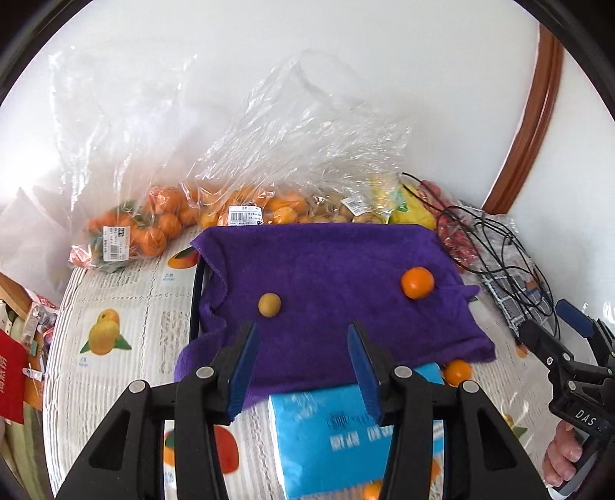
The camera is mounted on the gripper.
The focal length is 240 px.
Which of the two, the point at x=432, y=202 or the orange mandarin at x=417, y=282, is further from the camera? the point at x=432, y=202
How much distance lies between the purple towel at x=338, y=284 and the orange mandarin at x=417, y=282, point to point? 10.1 cm
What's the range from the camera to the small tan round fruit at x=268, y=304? 24.4 cm
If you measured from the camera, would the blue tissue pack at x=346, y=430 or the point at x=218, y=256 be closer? the blue tissue pack at x=346, y=430
